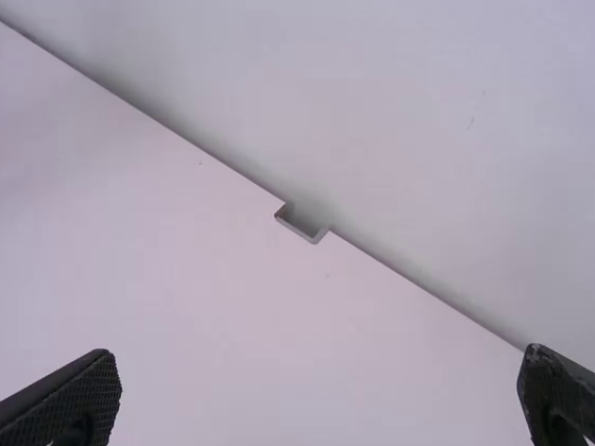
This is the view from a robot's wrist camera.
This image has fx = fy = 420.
From this vantage point, how far off is the point at [505, 220]? approx. 15.4 inches
What's the depth to the point at [112, 32]? approx. 22.4 inches
Which of these is closer to the viewer: the point at [232, 146] or the point at [26, 370]? the point at [26, 370]
what depth is the point at [201, 143] at approx. 23.5 inches
